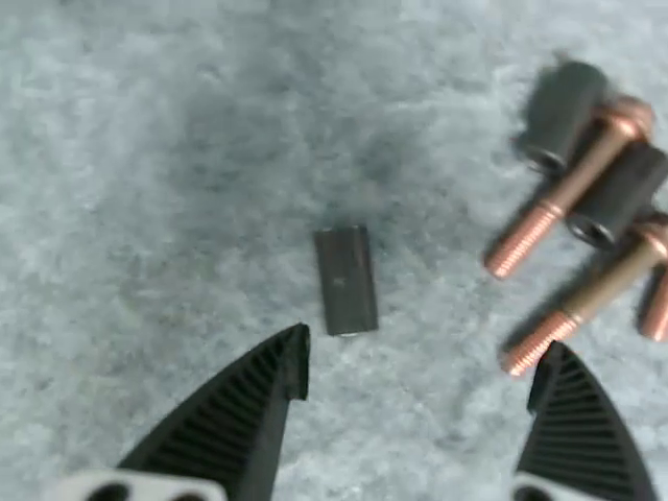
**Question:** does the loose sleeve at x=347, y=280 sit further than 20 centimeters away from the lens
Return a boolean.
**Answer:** False

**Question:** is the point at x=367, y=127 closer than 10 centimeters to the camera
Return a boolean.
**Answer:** False

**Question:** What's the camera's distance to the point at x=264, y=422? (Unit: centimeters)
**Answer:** ~9.5 centimeters

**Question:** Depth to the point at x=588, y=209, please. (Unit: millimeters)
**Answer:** ~149 millimeters

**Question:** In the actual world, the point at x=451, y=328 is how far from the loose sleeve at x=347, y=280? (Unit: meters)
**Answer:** ~0.040 meters

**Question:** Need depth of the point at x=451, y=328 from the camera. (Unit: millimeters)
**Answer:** ~157 millimeters

